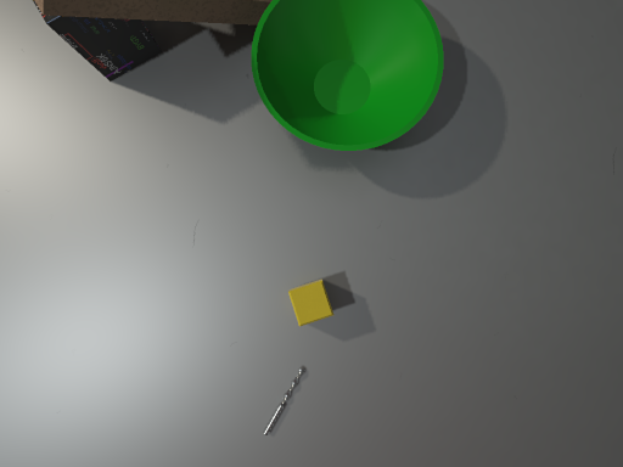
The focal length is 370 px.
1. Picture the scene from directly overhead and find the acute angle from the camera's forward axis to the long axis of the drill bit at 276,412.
30 deg.
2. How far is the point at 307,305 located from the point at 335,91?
16.0 centimeters.
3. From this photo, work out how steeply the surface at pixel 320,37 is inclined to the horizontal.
45 deg.
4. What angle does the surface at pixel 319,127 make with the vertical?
43 deg.
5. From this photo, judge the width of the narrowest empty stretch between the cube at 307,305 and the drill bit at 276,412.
3.2 centimeters.
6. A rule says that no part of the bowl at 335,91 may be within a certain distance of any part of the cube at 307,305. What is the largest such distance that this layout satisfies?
8.5 centimeters.
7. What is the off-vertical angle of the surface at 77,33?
0 deg.
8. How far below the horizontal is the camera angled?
85 deg.
